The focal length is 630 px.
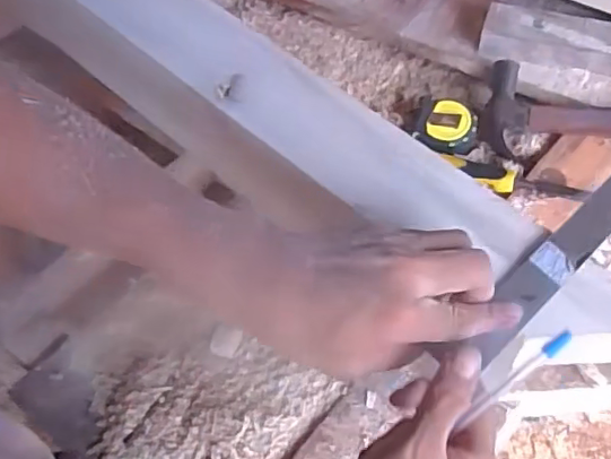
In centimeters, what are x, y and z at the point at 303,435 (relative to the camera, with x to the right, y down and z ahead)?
(-0.1, 16.9, 51.5)

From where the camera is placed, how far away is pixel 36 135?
35.6cm

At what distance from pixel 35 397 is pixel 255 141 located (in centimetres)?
31.2

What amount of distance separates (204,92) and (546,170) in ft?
1.202

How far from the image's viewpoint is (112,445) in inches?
21.51

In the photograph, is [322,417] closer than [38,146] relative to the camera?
No

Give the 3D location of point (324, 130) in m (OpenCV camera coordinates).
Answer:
(0.015, -0.070, 0.450)

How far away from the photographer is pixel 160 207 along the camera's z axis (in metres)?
0.340

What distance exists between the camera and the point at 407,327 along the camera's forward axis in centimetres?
32.0

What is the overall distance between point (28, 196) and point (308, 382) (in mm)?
277

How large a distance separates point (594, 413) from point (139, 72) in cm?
115.6

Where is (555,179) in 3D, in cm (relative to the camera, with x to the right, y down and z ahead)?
(26.5, -5.4, 64.0)

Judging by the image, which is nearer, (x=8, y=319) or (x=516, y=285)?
(x=516, y=285)

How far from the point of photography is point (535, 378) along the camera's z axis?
1.472 ft

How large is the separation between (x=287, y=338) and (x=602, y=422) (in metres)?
1.175

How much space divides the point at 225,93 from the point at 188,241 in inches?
7.11

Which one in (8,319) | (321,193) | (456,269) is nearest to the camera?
(456,269)

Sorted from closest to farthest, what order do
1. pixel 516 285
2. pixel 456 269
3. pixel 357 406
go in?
pixel 456 269, pixel 516 285, pixel 357 406

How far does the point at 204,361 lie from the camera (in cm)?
58.2

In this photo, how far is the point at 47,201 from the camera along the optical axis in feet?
1.181

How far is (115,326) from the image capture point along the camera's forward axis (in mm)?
620

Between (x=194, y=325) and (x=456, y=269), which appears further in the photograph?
(x=194, y=325)

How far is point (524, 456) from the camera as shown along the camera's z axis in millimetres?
1223
